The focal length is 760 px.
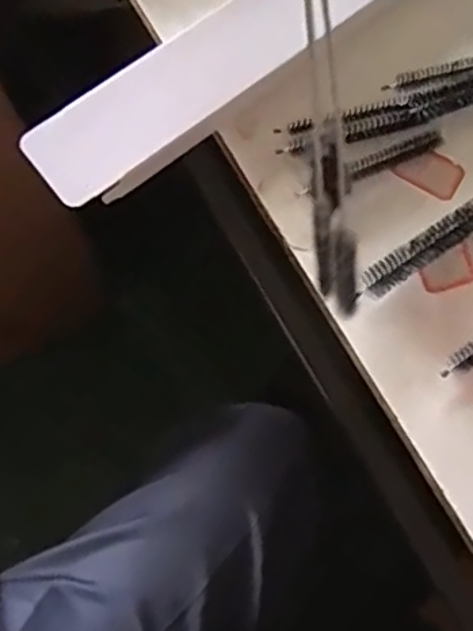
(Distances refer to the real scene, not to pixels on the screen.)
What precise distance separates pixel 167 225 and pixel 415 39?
1.895 feet

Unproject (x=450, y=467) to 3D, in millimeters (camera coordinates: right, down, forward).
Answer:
(100, 70, 359)

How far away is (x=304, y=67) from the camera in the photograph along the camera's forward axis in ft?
1.288

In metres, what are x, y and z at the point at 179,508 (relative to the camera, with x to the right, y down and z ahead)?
(-0.036, 0.122, 0.514)

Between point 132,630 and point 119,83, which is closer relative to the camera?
point 119,83

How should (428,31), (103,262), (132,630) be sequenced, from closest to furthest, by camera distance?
1. (428,31)
2. (132,630)
3. (103,262)

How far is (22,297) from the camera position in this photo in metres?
0.810

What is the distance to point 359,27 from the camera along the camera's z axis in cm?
40.6

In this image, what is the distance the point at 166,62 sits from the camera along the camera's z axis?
39.1 centimetres

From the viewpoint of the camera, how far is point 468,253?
0.380 m

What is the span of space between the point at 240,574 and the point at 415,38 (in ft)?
1.111

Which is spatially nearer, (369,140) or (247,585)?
(369,140)

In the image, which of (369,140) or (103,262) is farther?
(103,262)

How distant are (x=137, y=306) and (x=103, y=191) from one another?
1.972 ft

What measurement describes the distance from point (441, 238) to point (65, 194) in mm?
187

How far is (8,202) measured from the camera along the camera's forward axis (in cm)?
65.8

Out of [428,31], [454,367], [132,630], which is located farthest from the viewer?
[132,630]

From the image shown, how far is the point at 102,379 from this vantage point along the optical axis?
38.75 inches

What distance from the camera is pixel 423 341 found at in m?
0.377

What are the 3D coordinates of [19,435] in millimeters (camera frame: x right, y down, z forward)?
(-267, 145, 987)

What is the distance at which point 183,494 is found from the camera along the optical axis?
1.710 ft

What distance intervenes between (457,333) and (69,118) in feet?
0.740

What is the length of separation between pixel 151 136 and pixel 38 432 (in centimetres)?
67.6
